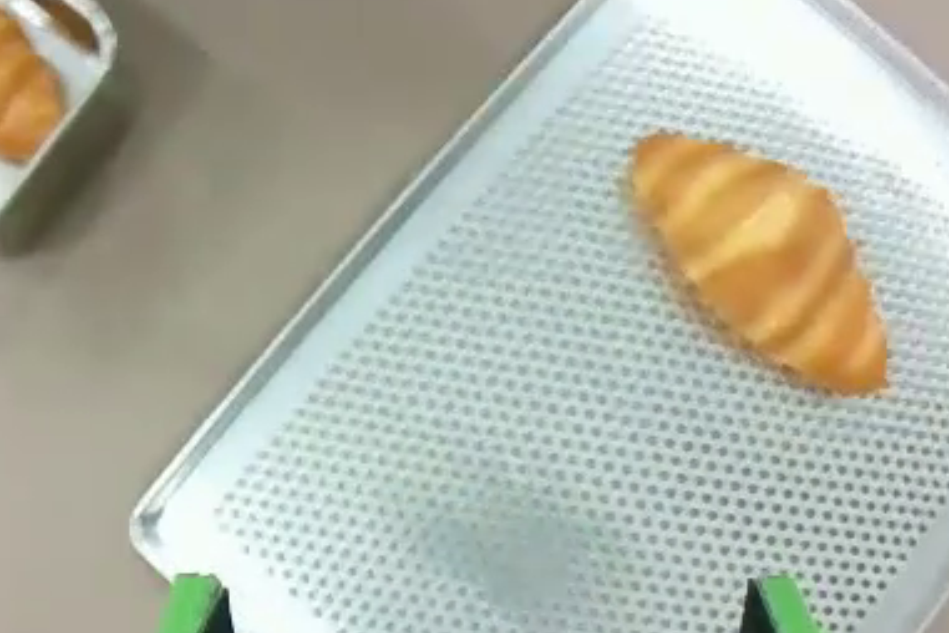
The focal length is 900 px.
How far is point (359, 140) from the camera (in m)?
0.406
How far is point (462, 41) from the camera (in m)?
0.412
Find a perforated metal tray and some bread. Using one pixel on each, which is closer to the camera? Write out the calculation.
Perforated metal tray: pixel (484, 504), depth ≈ 38.2 cm
Bread: pixel (755, 242), depth ≈ 34.6 cm
Compare the depths: 34.6 < 38.2
Closer to the camera: bread
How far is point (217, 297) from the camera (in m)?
0.397
